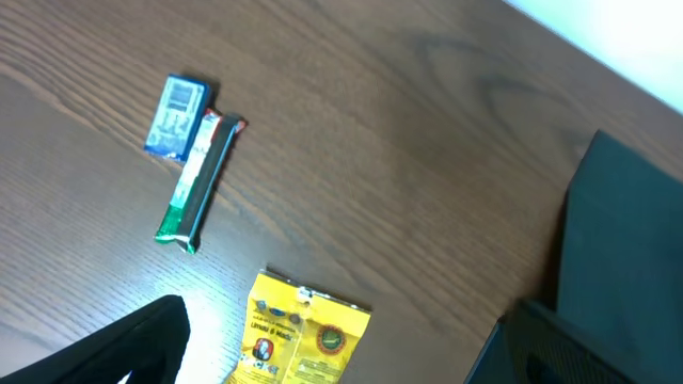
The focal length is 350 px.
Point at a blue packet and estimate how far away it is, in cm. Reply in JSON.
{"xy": [184, 100], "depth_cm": 32.3}
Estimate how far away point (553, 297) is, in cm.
36.6
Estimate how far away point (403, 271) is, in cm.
35.3
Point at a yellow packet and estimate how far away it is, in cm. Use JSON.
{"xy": [304, 329], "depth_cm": 32.0}
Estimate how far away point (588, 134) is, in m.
0.39
